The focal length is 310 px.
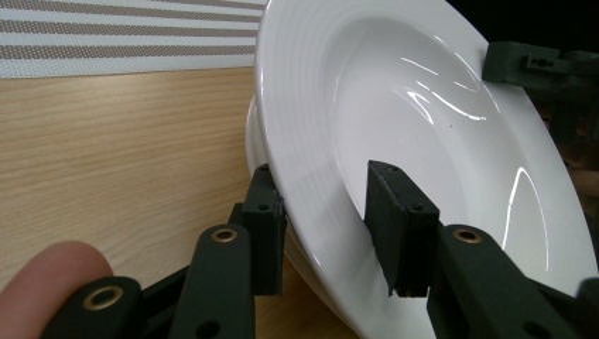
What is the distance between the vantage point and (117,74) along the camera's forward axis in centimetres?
17.9

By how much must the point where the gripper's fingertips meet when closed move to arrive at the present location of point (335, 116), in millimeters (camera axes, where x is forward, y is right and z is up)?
(34, 8, 33)

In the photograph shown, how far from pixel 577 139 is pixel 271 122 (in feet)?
0.790

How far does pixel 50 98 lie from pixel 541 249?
0.275m

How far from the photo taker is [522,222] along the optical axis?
0.181 metres

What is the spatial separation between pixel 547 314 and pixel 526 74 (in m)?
0.189

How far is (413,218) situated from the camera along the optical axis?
0.071 meters

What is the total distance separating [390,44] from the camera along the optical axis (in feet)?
0.574

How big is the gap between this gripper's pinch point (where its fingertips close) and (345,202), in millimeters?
22

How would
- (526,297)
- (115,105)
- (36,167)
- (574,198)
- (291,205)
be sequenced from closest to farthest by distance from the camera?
(526,297)
(291,205)
(36,167)
(115,105)
(574,198)

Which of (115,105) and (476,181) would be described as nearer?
(115,105)

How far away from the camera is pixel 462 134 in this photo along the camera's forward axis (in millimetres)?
198

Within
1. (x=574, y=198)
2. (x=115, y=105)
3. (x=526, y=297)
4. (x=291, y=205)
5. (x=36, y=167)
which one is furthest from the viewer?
(x=574, y=198)

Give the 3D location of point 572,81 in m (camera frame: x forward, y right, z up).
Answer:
(0.180, 0.161, 0.052)

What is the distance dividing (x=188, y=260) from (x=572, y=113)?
0.263m

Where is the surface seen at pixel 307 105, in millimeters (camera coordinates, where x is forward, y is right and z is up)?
(96, 2, 20)

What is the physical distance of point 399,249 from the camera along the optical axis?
2.91 inches

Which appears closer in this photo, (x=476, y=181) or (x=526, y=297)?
(x=526, y=297)

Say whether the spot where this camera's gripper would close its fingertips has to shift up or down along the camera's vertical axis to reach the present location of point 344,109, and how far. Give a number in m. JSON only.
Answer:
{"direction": "up", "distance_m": 0.038}

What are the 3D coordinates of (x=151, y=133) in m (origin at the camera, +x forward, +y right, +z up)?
(0.166, -0.080, 0.020)

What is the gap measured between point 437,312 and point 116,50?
0.218 meters

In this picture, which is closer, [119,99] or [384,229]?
[384,229]

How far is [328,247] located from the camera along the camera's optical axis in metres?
0.081

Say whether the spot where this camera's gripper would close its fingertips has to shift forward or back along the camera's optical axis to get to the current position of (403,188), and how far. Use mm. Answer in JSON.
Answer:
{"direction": "back", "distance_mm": 32}

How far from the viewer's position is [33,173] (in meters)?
0.129

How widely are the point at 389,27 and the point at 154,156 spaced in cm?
14.4

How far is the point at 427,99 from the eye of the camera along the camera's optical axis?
0.636 feet
